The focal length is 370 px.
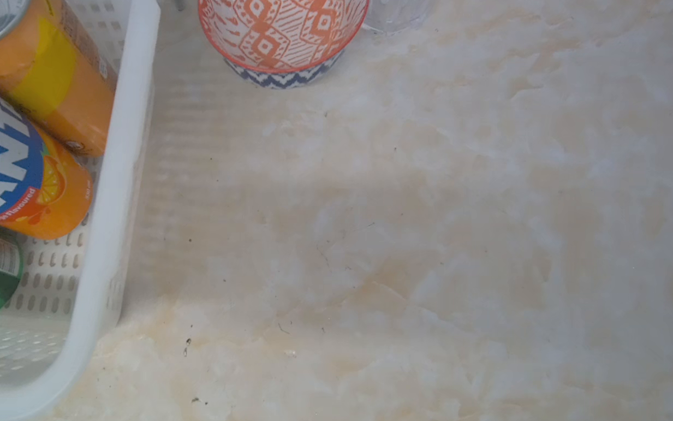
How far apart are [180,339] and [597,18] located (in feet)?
1.260

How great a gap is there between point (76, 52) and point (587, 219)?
1.120ft

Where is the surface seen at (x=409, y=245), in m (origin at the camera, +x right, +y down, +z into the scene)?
(0.047, 0.024, 0.271)

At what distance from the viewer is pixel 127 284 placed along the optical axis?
0.238m

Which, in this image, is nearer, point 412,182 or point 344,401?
point 344,401

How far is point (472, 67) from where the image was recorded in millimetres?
317

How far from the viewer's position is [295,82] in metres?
0.266

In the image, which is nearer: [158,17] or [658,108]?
[158,17]

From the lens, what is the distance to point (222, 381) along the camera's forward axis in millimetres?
229

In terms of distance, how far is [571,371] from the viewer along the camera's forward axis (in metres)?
0.260

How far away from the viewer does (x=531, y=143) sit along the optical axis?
30.3cm

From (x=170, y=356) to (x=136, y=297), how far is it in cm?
4.7

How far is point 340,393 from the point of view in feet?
0.777

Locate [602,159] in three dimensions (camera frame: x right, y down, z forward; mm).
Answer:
(178, -31, 305)

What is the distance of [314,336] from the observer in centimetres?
24.5

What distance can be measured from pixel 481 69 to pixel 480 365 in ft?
0.665

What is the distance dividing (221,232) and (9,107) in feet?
0.475

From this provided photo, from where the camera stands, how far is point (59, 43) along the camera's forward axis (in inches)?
6.98

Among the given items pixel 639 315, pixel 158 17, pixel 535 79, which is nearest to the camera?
pixel 158 17

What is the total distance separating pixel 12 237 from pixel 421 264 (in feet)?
0.952

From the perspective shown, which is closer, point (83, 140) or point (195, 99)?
point (83, 140)

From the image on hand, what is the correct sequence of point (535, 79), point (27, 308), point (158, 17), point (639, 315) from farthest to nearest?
point (535, 79) > point (639, 315) > point (27, 308) > point (158, 17)

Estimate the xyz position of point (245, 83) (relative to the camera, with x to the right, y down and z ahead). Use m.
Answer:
(-0.075, -0.095, 0.294)
